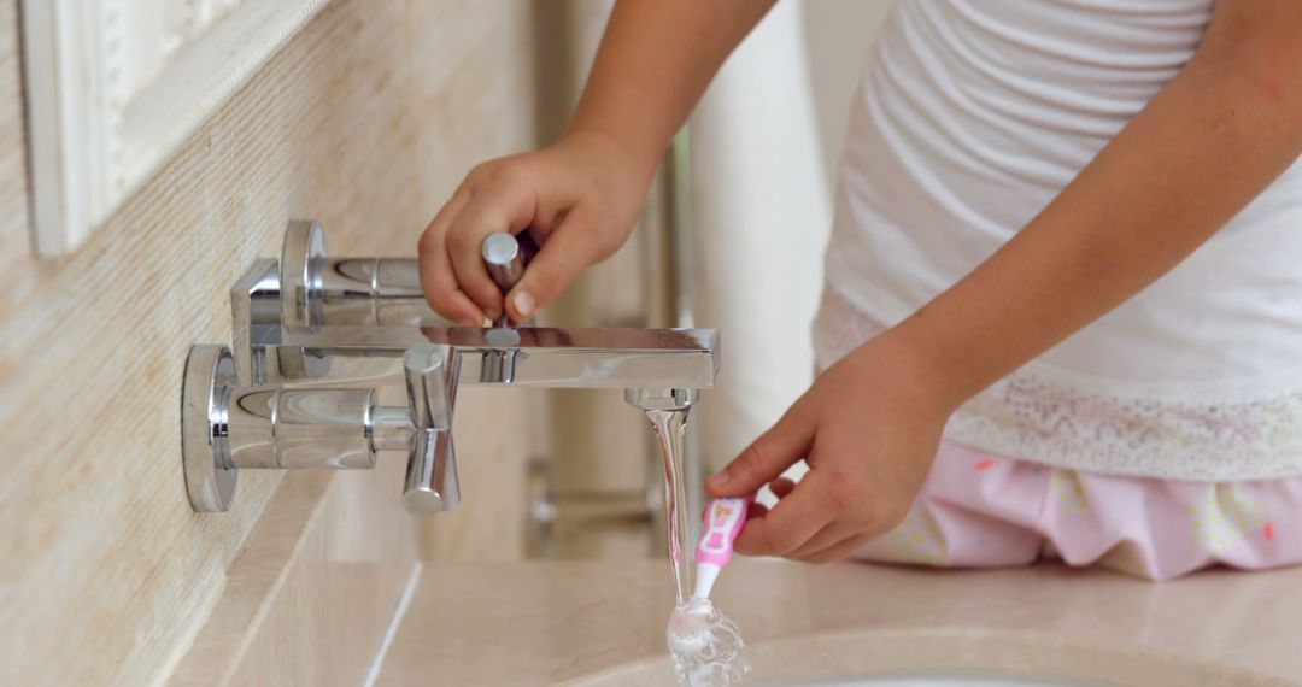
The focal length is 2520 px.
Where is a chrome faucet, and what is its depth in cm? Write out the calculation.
Pixel: (386, 347)
Endpoints: (182, 391), (717, 347)
Apparent size = √((717 − 182)² + (391 − 347)²) = 537 px
Actual size ≈ 19.4 cm
Depth = focal length × actual size / apparent size = 2520 × 19.4 / 537 = 91.0 cm
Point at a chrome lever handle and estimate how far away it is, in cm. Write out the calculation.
Pixel: (432, 428)
Endpoints: (429, 512), (432, 344)
Apparent size = √((432 − 429)² + (512 − 344)²) = 168 px
Actual size ≈ 5.9 cm
Depth = focal length × actual size / apparent size = 2520 × 5.9 / 168 = 88.5 cm
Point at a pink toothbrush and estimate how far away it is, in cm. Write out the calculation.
Pixel: (717, 540)
Endpoints: (697, 598), (733, 499)
Apparent size = √((733 − 697)² + (598 − 499)²) = 105 px
Actual size ≈ 4.1 cm
Depth = focal length × actual size / apparent size = 2520 × 4.1 / 105 = 98.4 cm
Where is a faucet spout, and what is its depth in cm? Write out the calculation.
Pixel: (514, 357)
Endpoints: (275, 348), (716, 360)
Apparent size = √((716 − 275)² + (360 − 348)²) = 441 px
Actual size ≈ 16.0 cm
Depth = focal length × actual size / apparent size = 2520 × 16.0 / 441 = 91.4 cm
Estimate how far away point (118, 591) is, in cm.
82.1
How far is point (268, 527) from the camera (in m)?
0.97
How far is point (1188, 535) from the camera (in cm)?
110.7
